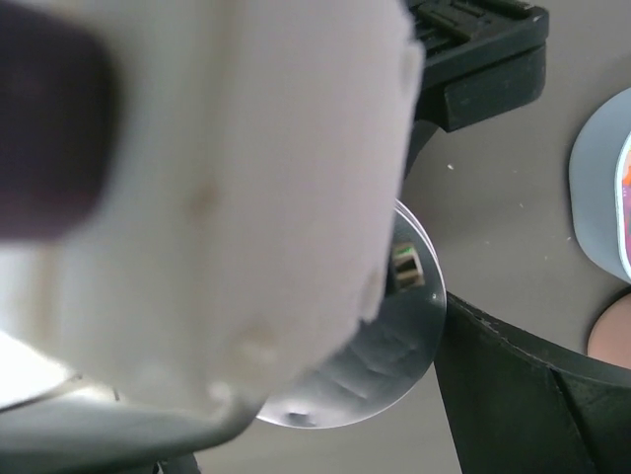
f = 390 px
Straight-line distance, the surface at (618, 238) to the surface at (398, 451): 0.185m.
The range from the camera to the surface at (297, 451) is 0.260m.
The scene depth at the surface at (618, 238) is 0.173m.
